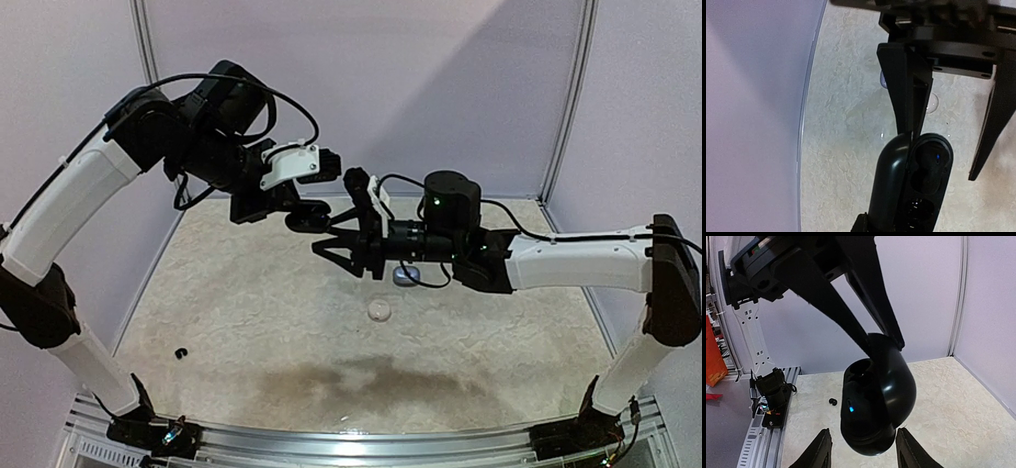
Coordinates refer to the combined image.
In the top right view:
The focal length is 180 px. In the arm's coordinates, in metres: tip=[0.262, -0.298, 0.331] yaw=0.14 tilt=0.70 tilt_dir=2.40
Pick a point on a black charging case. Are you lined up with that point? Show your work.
Black charging case: at (914, 189)
Where the gripper would land if it went straight down: (877, 222)
Gap right in the image ≈ 0.018 m
Gap up in the image ≈ 0.020 m
Image right, in the arm's axes = (cos(yaw), sin(yaw)) = (cos(0.14), sin(0.14)) = (0.990, 0.140)
Image up, in the arm's axes = (-sin(yaw), cos(yaw)) = (-0.140, 0.990)
Move = gap right × image right + gap up × image up = 0.018 × (0.990, 0.140) + 0.020 × (-0.140, 0.990) = (0.015, 0.022) m
Target = tip + move = (0.262, -0.298) + (0.015, 0.022) = (0.277, -0.276) m
Distance to move = √(0.015² + 0.022²) = 0.027 m
Lined up (within 0.02 m)? 0.027 ≥ 0.02, so no
